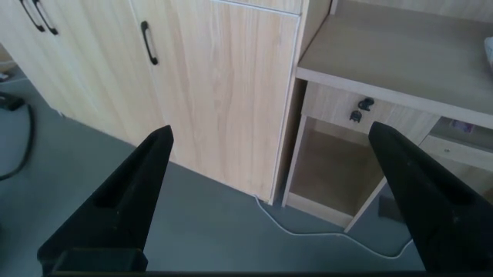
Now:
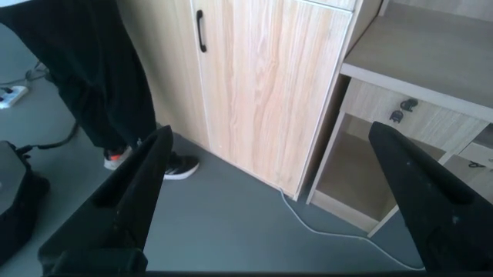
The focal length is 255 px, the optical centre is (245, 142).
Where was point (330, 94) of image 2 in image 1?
[290, 99]
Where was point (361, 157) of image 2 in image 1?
[331, 153]
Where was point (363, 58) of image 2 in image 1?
[317, 61]
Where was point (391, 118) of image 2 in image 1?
[351, 118]
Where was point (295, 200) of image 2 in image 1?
[270, 204]
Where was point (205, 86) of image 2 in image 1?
[162, 99]
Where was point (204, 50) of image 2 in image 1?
[155, 63]
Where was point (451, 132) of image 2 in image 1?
[408, 128]
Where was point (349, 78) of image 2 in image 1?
[305, 82]
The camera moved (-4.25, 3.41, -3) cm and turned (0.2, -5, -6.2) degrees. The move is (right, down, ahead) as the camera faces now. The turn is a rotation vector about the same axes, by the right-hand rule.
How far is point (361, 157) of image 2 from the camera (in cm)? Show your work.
Match in image 1: (331, 153)
Lens distortion: small
With the camera's turn undone = (331, 153) rotated by (-0.2, 5, 6.2) degrees = (355, 165)
Parallax in y = 165 - 157 = 8 px, too small to triangulate
Depth by eye ≈ 110.8 cm
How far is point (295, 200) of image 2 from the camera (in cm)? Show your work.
Match in image 1: (270, 204)
Lens distortion: small
With the camera's turn undone = (270, 204) rotated by (-0.2, 5, 6.2) degrees = (286, 209)
Parallax in x = 286 - 295 = -9 px, too small to triangulate
Depth by eye ≈ 108.5 cm
